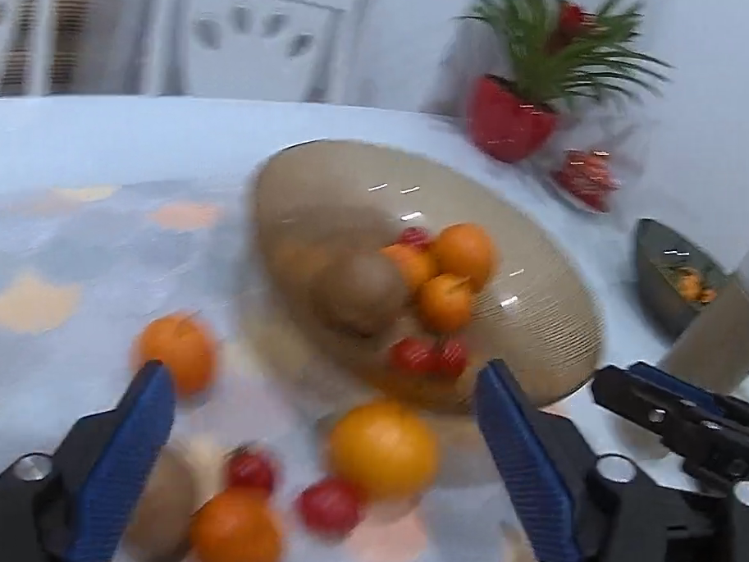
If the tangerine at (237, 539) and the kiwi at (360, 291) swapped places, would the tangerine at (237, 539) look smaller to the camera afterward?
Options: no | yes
yes
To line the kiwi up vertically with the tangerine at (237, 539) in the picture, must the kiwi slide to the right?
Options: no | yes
no
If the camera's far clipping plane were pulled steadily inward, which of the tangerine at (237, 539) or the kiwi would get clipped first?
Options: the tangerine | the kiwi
the kiwi
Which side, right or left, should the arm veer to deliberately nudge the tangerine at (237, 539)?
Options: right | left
left
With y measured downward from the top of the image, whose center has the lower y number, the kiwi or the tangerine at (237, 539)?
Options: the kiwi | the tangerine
the kiwi
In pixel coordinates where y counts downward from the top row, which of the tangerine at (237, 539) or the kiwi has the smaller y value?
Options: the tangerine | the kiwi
the kiwi
